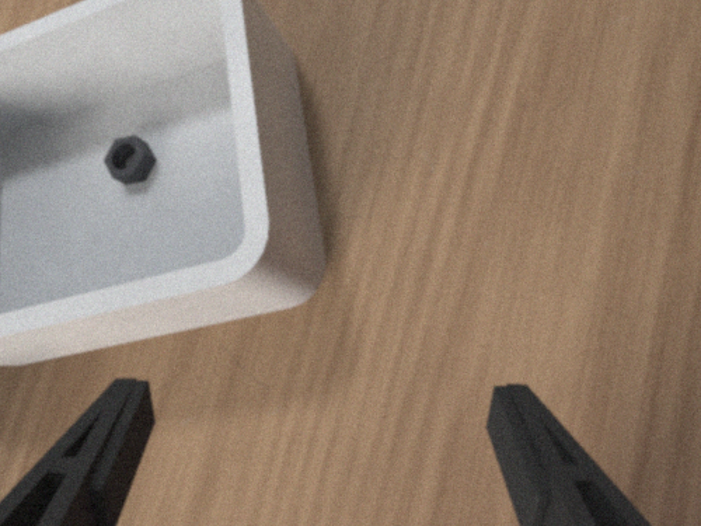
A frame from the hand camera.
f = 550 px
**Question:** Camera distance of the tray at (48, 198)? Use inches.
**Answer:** 7.0 inches.

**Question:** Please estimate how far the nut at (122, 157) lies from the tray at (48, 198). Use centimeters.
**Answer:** 3.2 centimeters.

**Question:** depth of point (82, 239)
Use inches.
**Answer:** 6.7 inches.

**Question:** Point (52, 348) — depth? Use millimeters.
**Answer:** 152 millimeters.

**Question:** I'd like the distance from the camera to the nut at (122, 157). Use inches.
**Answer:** 6.6 inches.

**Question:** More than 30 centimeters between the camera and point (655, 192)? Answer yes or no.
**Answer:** No.

